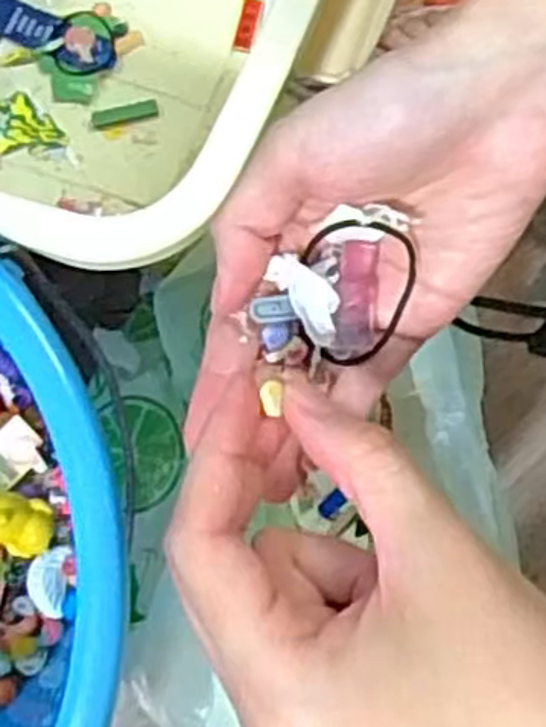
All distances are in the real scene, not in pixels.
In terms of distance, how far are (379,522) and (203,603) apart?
1.83 inches

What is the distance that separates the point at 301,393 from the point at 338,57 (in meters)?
0.251

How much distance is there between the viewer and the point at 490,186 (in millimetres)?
286

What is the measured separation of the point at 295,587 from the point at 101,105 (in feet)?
1.689

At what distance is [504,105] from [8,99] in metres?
0.520

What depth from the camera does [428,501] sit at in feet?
0.818

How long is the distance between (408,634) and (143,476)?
1.153 ft

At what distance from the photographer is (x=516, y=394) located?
2.292 ft

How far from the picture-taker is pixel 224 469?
25.2cm

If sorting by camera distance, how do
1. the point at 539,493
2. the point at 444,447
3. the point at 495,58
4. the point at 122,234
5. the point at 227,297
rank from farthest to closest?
the point at 539,493
the point at 444,447
the point at 122,234
the point at 227,297
the point at 495,58

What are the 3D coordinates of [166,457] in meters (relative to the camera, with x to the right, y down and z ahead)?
(-0.061, 0.052, 0.578)

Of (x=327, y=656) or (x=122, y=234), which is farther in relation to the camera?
(x=122, y=234)

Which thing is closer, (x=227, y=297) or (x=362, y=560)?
(x=362, y=560)

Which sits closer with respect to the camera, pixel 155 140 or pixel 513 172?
pixel 513 172

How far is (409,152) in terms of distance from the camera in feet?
0.908

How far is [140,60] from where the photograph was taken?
2.315ft

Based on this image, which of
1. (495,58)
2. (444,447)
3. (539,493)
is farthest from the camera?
(539,493)

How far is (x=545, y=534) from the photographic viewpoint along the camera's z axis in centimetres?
69.5

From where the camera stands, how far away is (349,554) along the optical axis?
271 mm

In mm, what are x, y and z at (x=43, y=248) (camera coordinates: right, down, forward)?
(-94, -47, 402)

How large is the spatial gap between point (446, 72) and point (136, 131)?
1.527 feet

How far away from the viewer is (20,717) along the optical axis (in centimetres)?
61.0

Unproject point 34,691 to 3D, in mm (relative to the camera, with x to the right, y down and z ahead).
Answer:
(-143, 192, 617)
